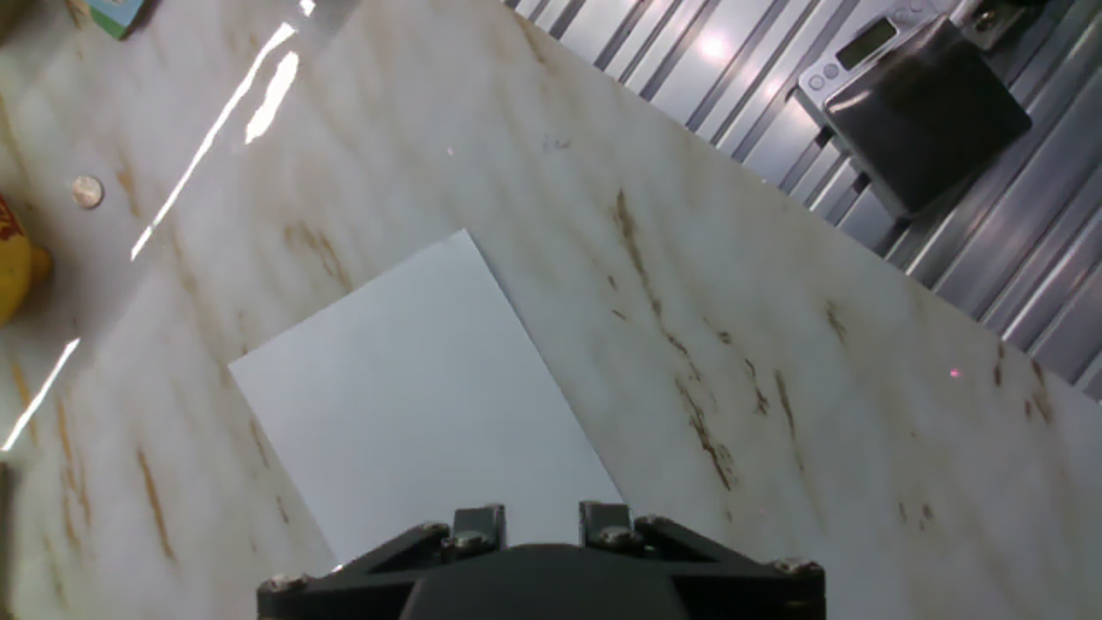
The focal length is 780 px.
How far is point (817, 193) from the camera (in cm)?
55.0
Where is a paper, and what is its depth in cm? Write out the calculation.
Pixel: (403, 395)
Edges: (309, 506), (546, 370)
Span in the image = √((546 - 309)² + (506 - 370)²) = 273 px
Actual span ≈ 20.7 cm
Distance from the camera = focal length · actual span / span in the image = 780 · 20.7 / 273 = 59.1 cm
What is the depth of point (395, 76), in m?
0.571
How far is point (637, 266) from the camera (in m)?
0.560
